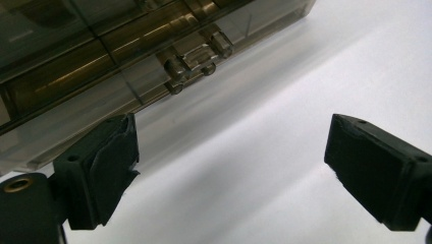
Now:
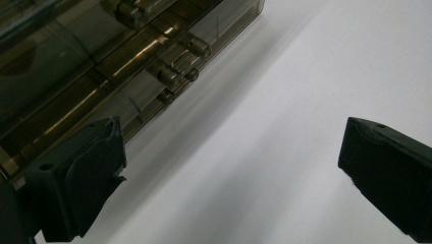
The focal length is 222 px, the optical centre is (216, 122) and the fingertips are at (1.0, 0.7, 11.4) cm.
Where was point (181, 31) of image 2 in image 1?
[207, 19]
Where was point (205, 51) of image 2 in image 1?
[225, 50]
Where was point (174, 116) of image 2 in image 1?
[179, 106]
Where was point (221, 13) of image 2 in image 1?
[256, 10]
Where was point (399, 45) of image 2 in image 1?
out of view
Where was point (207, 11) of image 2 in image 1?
[243, 3]
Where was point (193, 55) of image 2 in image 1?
[211, 51]
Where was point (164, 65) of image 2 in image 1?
[175, 55]
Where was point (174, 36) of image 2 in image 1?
[199, 21]
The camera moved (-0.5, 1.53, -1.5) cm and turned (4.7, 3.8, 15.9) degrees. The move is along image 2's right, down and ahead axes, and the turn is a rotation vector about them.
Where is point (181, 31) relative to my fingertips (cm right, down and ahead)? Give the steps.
Match in image 1: (207, 19)
Lens distortion: small
With the camera's turn undone = (207, 19) rotated by (-4.7, -3.8, -15.9) degrees = (168, 48)
Parallax in y = 48 - 31 = 17 px
Pixels from centre = 48 - 122 = -74 px
Depth = (focal length * move down - pixels from centre * move ahead) / parallax = (222 * 1.53 - (-74) * (-1.5)) / 17 = (339.66 - 111) / 17 = 228.66 / 17 = 13.5 cm
Right of the camera = (x - centre x) * depth / focal length = (181 - 216) * 13.5 / 222 = -2.1 cm
Down from the camera = (y - centre y) * depth / focal length = (31 - 122) * 13.5 / 222 = -5.5 cm
From the fingertips = (right, down, depth) - fingertips = (-2.1, -5.5, 13.5) - (1.0, 0.7, 11.4) = (-3.1, -6.2, 2.1) cm
Between the fingers? no
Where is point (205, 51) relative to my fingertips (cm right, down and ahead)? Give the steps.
Match in image 1: (225, 50)
Lens distortion: small
With the camera's turn undone = (225, 50) rotated by (-4.7, -3.8, -15.9) degrees = (193, 72)
Parallax in y = 72 - 51 = 21 px
Pixels from centre = 72 - 122 = -50 px
Depth = (focal length * move down - pixels from centre * move ahead) / parallax = (222 * 1.53 - (-50) * (-1.5)) / 21 = (339.66 - 75) / 21 = 264.66 / 21 = 12.6 cm
Right of the camera = (x - centre x) * depth / focal length = (205 - 216) * 12.6 / 222 = -0.6 cm
Down from the camera = (y - centre y) * depth / focal length = (51 - 122) * 12.6 / 222 = -4.0 cm
From the fingertips = (right, down, depth) - fingertips = (-0.6, -4.0, 12.6) - (1.0, 0.7, 11.4) = (-1.6, -4.7, 1.2) cm
Between the fingers? no
